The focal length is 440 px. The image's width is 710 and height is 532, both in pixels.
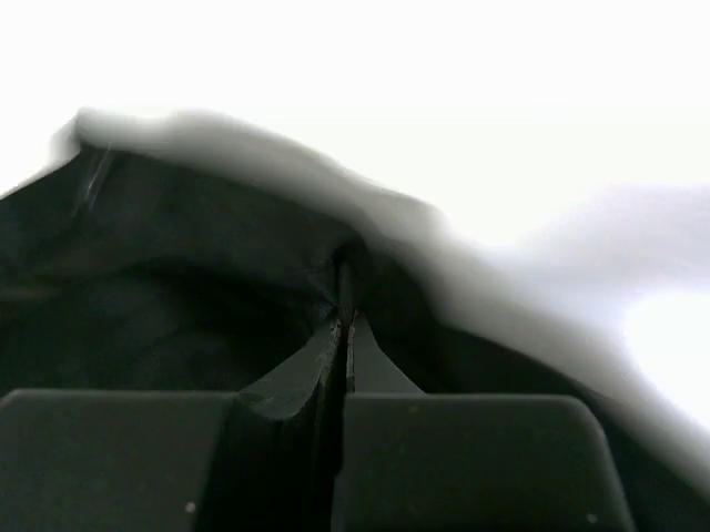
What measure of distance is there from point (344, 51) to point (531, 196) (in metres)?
0.098

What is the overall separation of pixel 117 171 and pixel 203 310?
8.6 cm

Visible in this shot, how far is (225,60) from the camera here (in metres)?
0.206

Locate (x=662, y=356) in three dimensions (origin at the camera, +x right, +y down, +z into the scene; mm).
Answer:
(119, 37, 172)

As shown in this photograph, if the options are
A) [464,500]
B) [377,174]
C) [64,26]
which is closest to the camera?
[464,500]

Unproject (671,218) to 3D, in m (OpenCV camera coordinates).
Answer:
(0.111, -0.016, 0.156)

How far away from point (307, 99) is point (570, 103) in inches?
4.31

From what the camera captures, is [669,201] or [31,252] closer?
[669,201]

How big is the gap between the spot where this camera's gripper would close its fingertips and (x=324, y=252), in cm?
4.8

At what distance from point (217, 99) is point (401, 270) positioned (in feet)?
0.410

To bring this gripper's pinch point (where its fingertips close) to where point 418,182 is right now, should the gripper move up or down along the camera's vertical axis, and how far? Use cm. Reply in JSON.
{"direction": "up", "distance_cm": 5.4}

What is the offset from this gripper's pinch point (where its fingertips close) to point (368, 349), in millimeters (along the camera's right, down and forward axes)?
(7, 2, -44)

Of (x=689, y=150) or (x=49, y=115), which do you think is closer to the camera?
(x=689, y=150)

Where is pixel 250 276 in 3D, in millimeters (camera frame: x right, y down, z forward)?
(-53, 6, 200)

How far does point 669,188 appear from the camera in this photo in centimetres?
15.3

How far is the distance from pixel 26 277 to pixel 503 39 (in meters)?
0.242

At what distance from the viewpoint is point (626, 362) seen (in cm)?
17.8

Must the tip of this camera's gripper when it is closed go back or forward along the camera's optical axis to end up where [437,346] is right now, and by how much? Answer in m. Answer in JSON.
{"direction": "forward", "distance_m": 0.035}

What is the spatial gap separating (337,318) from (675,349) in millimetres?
136

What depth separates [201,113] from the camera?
219 millimetres

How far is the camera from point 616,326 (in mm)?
176

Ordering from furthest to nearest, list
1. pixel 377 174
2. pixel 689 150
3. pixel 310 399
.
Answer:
1. pixel 377 174
2. pixel 689 150
3. pixel 310 399

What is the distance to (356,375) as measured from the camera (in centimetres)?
8.8

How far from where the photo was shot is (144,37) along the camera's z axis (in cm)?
22.1

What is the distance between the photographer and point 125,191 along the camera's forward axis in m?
0.216

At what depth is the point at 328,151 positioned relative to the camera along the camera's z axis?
0.201 meters

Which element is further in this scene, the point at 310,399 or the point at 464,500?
the point at 310,399
